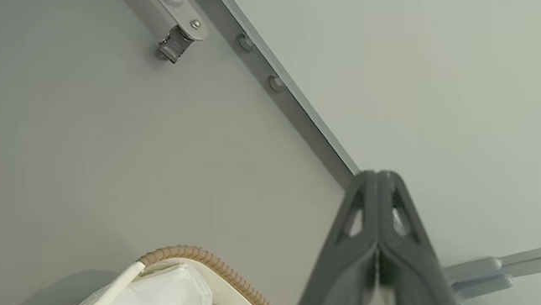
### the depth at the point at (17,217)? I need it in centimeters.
47.8cm.

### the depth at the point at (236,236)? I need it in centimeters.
65.6cm.

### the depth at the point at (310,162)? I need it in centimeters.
85.0cm.

